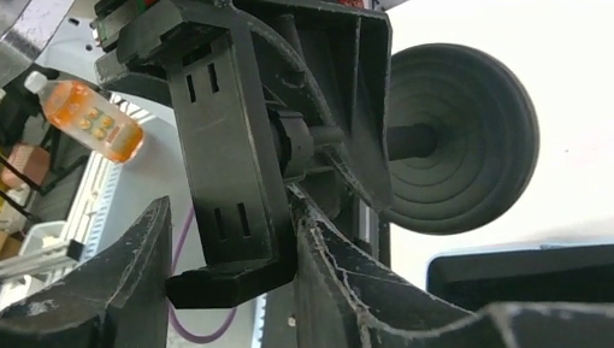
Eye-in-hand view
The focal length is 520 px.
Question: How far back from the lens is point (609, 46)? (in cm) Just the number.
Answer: 47.2

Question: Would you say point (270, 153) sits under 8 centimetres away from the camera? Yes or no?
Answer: No

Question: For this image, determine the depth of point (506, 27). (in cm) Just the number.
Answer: 54.7

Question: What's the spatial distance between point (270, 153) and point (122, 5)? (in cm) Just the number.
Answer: 7.6

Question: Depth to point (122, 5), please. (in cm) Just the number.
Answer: 16.4

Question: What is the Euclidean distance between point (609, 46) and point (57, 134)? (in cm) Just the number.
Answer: 307.3

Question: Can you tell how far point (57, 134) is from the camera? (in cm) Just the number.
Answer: 298.1

